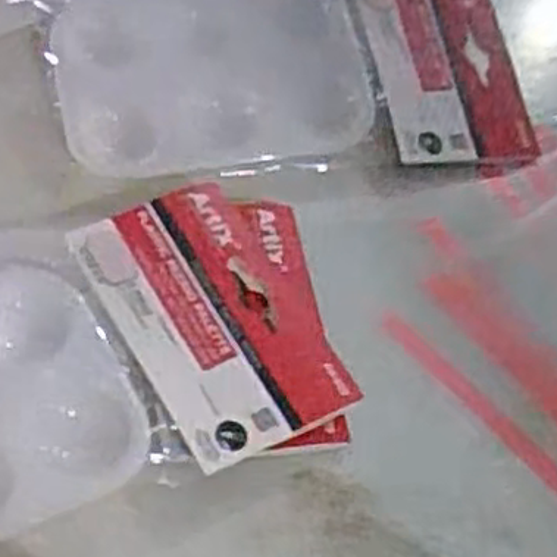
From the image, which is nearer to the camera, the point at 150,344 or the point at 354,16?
the point at 150,344

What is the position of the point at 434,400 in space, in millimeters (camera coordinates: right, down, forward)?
(55, 43, 359)

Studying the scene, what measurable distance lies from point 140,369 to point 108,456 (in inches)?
1.28

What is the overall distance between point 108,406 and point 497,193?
0.623 feet

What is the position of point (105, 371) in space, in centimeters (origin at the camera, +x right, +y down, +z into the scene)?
(-5.6, 3.0, 32.0)

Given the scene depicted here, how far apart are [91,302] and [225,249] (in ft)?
0.176

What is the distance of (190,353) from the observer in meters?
0.333

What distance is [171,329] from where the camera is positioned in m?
0.337

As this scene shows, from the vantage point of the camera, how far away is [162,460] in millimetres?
311

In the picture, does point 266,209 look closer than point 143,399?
No

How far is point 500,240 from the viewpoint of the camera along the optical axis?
1.330 feet

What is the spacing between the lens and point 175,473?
311 millimetres

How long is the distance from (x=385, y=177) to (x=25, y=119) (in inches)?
5.69

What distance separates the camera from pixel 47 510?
29.3 centimetres

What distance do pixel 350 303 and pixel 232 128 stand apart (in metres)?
0.086

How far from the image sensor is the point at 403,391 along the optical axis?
357mm

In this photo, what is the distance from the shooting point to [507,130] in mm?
426

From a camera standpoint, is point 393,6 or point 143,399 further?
point 393,6

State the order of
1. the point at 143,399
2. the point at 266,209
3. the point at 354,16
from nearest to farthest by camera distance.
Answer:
1. the point at 143,399
2. the point at 266,209
3. the point at 354,16

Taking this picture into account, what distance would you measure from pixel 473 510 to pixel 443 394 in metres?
0.045

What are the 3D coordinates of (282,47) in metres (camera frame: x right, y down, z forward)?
(0.001, -0.092, 0.412)

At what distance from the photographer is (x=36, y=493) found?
0.295 meters

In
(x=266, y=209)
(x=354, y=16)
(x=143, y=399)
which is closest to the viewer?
(x=143, y=399)
